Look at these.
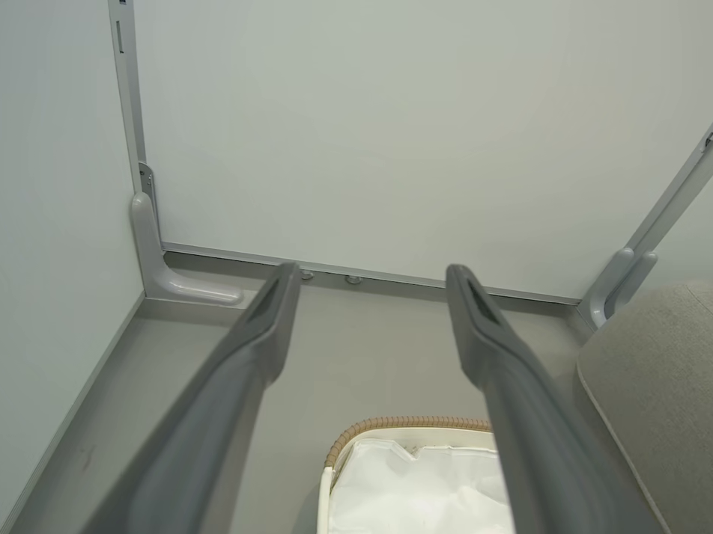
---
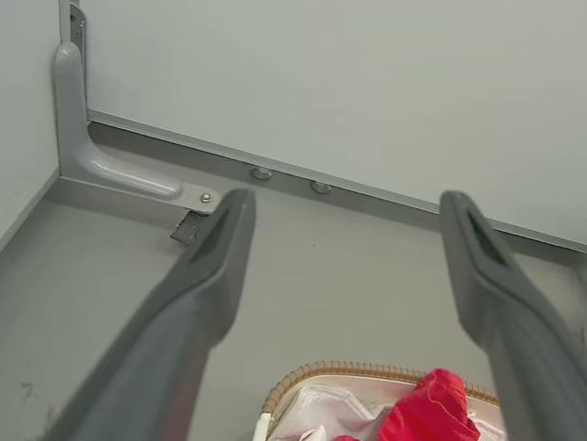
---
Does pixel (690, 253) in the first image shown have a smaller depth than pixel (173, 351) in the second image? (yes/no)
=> No.
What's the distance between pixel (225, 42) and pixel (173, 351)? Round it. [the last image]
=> 60cm.
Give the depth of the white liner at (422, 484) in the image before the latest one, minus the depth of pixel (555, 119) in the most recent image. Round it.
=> -17cm.
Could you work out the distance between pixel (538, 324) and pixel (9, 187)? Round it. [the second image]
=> 55cm.
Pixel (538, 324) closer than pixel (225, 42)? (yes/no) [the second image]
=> Yes.
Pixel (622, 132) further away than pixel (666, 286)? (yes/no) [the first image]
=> Yes.
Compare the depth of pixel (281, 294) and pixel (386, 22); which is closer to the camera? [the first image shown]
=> Pixel (281, 294).
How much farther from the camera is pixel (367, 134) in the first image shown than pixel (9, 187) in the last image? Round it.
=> 9cm.
